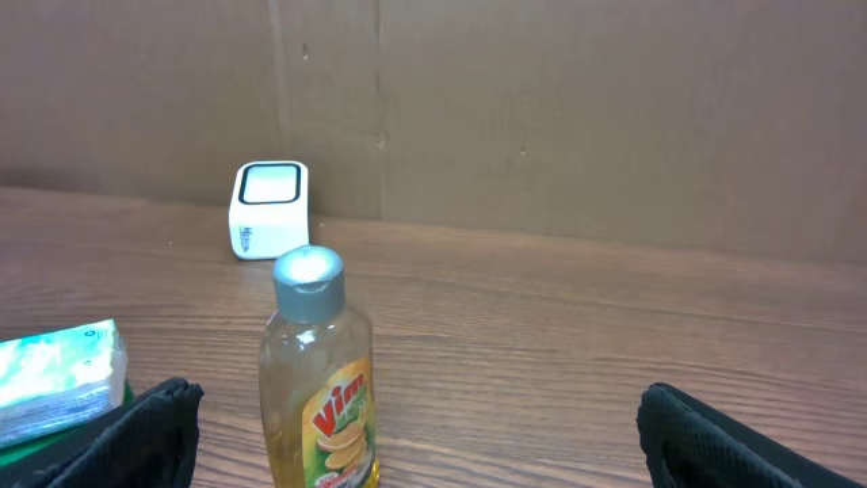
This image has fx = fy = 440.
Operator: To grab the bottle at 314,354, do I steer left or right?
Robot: left
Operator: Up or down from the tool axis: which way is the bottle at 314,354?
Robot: down
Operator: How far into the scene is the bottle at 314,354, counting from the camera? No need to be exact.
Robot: ~197 millimetres
